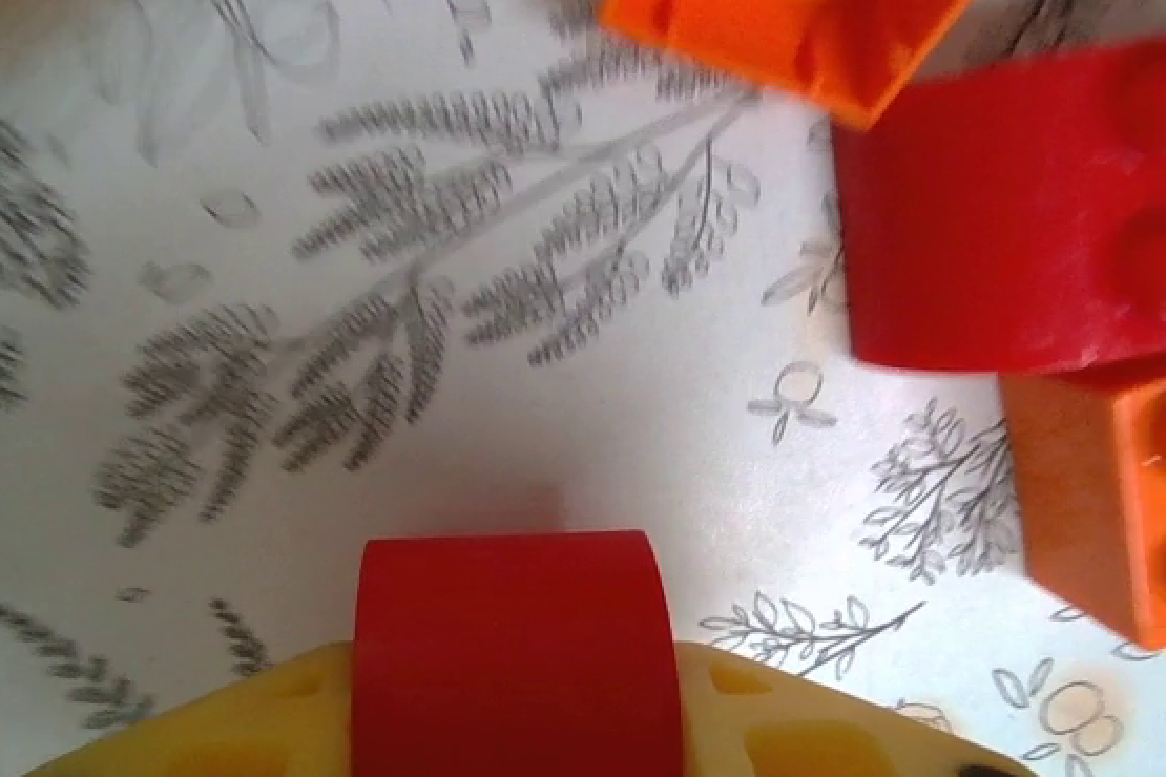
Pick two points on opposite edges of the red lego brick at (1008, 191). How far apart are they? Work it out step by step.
Physical size ~ 3.1 cm
Opposite edges: (997, 67), (1024, 372)
Size in the image = sqrt((1024 - 997)**2 + (372 - 67)**2) = 306 px
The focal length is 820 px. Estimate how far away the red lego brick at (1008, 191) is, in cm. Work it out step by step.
Depth = focal length * physical size / size in the image = 820 * 3.1 / 306 = 8.3 cm
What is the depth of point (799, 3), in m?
0.082
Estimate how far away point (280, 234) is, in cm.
9.4
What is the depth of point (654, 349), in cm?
10.0
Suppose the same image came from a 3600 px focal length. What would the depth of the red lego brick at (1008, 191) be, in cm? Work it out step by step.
Depth = focal length * physical size / size in the image = 3600 * 3.1 / 306 = 36.5 cm
